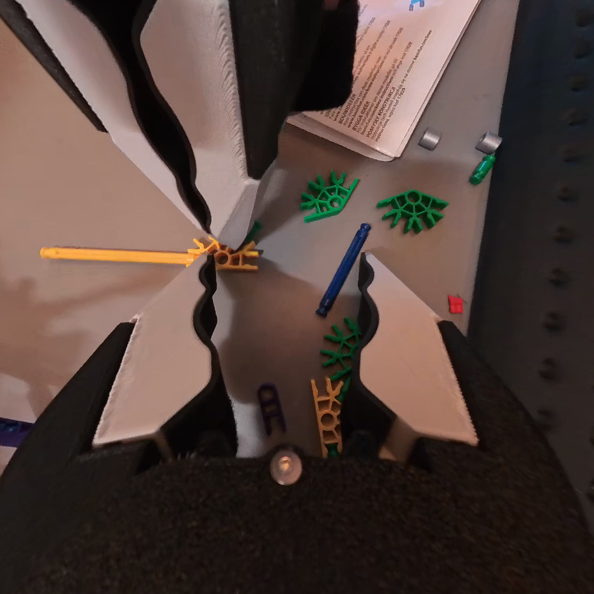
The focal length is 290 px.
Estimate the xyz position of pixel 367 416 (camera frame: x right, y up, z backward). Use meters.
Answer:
(0.018, -0.030, -0.074)

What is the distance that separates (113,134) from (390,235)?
13.3cm

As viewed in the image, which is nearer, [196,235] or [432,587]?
[432,587]

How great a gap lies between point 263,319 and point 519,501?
11.7 centimetres

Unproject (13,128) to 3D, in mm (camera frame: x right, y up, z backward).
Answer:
(-170, 102, -164)

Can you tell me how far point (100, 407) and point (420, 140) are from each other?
0.191 m

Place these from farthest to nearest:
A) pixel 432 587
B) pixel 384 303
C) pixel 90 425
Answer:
pixel 384 303, pixel 90 425, pixel 432 587

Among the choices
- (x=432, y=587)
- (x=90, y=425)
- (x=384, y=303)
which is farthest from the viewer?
(x=384, y=303)

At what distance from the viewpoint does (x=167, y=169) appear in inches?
3.86

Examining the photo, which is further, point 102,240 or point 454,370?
point 102,240

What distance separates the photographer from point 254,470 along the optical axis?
52mm

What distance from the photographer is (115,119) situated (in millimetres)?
88

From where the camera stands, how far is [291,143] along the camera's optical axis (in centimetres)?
16.4

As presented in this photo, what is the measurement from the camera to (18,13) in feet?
0.226

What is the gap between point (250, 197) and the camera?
0.306 feet

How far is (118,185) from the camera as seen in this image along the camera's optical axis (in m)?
0.160

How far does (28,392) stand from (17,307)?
0.045 metres

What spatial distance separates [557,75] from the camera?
15.1 centimetres

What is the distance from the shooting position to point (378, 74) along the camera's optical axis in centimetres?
15.2

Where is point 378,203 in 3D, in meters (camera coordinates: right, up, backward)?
(0.045, 0.052, -0.156)

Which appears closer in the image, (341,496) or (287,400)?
(341,496)

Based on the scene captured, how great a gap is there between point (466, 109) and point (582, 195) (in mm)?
79

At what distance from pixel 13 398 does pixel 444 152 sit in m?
0.267
